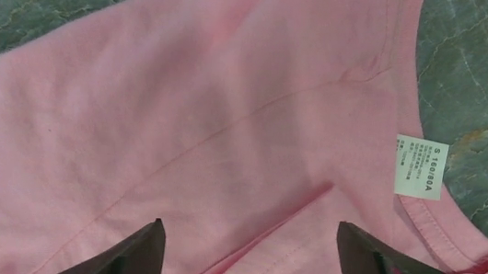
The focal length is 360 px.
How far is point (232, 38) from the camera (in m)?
0.154
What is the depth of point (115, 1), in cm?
16.2
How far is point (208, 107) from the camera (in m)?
0.160
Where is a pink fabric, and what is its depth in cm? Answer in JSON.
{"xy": [233, 104], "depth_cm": 16.0}
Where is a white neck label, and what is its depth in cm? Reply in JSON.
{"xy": [421, 157], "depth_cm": 18.7}
